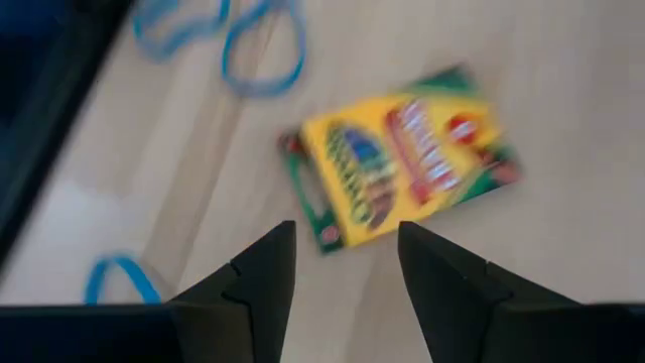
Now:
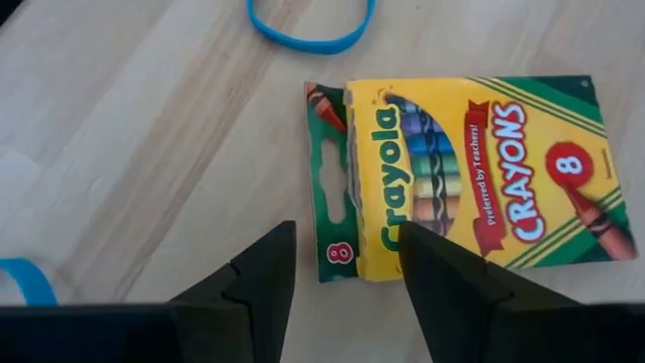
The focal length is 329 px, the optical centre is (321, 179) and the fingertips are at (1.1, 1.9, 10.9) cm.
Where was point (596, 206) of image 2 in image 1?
[488, 151]
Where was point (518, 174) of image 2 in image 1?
[429, 148]
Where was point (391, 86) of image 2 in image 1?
[332, 117]
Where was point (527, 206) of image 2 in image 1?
[440, 166]
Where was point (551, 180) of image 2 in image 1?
[453, 144]
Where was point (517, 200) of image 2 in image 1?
[433, 164]
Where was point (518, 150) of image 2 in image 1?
[426, 132]
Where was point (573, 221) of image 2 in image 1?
[477, 166]
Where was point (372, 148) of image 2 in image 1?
[329, 162]
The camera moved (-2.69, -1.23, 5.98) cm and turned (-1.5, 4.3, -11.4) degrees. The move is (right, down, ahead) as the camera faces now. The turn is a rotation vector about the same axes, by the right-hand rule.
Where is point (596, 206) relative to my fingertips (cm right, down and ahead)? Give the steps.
In image 1: (488, 151)
Lens distortion: small
Without the rotation = (488, 151) rotated by (1.5, -4.3, 11.4) degrees = (461, 174)
Parallax in x = 461 - 596 = -135 px
Pixels from centre = 461 - 321 = 140 px
Depth = (focal length * move right - pixels from centre * move ahead) / parallax = (329 * (-2.69) - 140 * 5.98) / (-135) = (-885.01 - 837.2) / (-135) = -1722.21 / (-135) = 12.8 cm
Right of the camera = (x - centre x) * depth / focal length = (596 - 321) * 12.8 / 329 = 10.7 cm
Down from the camera = (y - centre y) * depth / focal length = (206 - 179) * 12.8 / 329 = 1.1 cm
Offset = (right, down, depth) - fingertips = (10.7, 1.1, 12.8) - (1.1, 1.9, 10.9) = (9.6, -0.8, 1.9) cm
Would the fingertips close on that exact spot? no
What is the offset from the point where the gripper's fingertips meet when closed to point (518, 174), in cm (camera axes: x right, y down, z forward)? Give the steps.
In image 1: (429, 148)
Lens distortion: small
Without the rotation = (429, 148) rotated by (1.5, -4.3, 11.4) degrees = (407, 159)
Parallax in x = 407 - 518 = -111 px
Pixels from centre = 407 - 321 = 86 px
Depth = (focal length * move right - pixels from centre * move ahead) / parallax = (329 * (-2.69) - 86 * 5.98) / (-111) = (-885.01 - 514.28) / (-111) = -1399.29 / (-111) = 12.6 cm
Right of the camera = (x - centre x) * depth / focal length = (518 - 321) * 12.6 / 329 = 7.5 cm
Down from the camera = (y - centre y) * depth / focal length = (174 - 179) * 12.6 / 329 = -0.2 cm
Offset = (right, down, depth) - fingertips = (7.5, -0.2, 12.6) - (1.1, 1.9, 10.9) = (6.4, -2.1, 1.7) cm
Would the fingertips close on that exact spot? no
